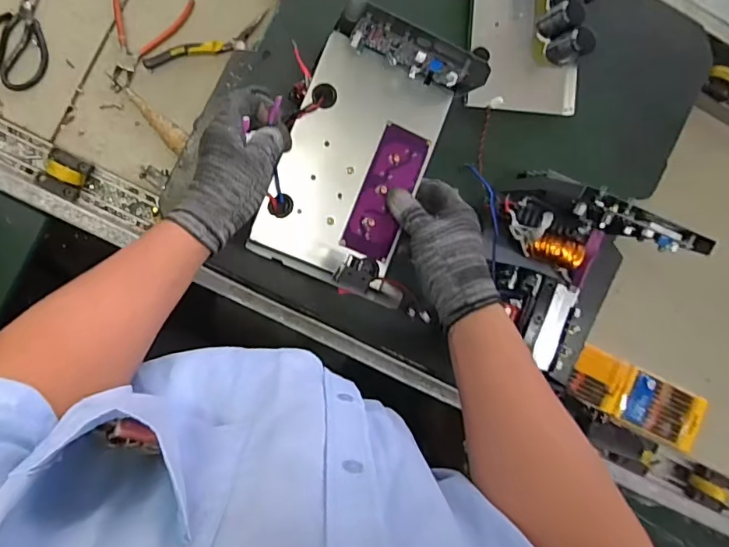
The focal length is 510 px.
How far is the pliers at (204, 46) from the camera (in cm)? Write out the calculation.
Opposite edges: (142, 65), (266, 17)
Actual size across the view ≈ 18.1 cm
Size in the image = √((266 − 142)² + (65 − 17)²) = 133 px
Distance = focal length × actual size ÷ size in the image = 510 × 18.1 ÷ 133 = 69.4 cm
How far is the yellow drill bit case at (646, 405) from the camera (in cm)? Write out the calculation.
Opposite edges: (573, 369), (700, 429)
Actual size across the view ≈ 21.4 cm
Size in the image = √((700 − 573)² + (429 − 369)²) = 140 px
Distance = focal length × actual size ÷ size in the image = 510 × 21.4 ÷ 140 = 78.0 cm
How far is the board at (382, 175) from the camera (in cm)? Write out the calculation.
Opposite edges: (410, 131), (361, 255)
Actual size across the view ≈ 13.8 cm
Size in the image = √((410 − 361)² + (255 − 131)²) = 133 px
Distance = focal length × actual size ÷ size in the image = 510 × 13.8 ÷ 133 = 52.9 cm
